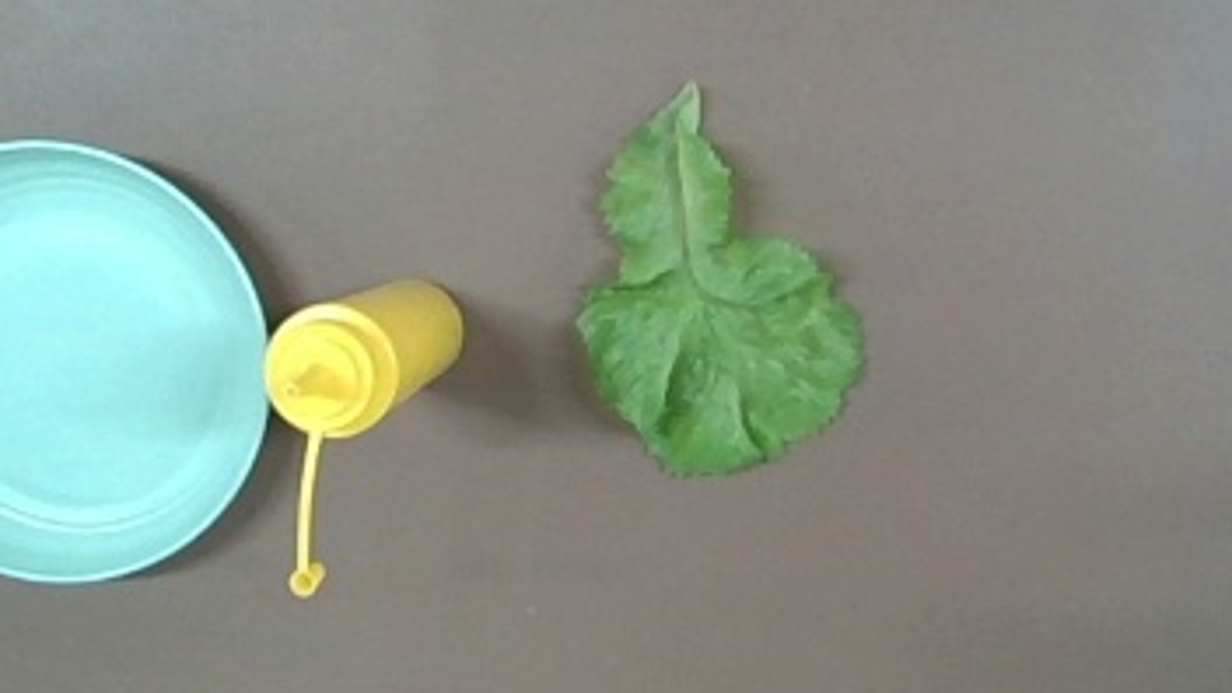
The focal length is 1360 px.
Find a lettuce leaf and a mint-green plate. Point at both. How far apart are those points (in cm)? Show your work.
Lettuce leaf: pixel (726, 351), depth ≈ 60.3 cm
Mint-green plate: pixel (43, 316), depth ≈ 61.2 cm
Offset in the image plane ≈ 31.0 cm
Depth offset = 61.2 − 60.3 = 0.9 cm
Distance = √(offset in the image plane² + depth offset²) = √(31.0² + 0.9²) = 31.0 cm
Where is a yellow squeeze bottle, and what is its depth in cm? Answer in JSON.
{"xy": [344, 362], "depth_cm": 46.5}
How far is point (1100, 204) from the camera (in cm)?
60.1
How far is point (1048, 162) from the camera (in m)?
0.599
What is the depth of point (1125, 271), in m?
0.605
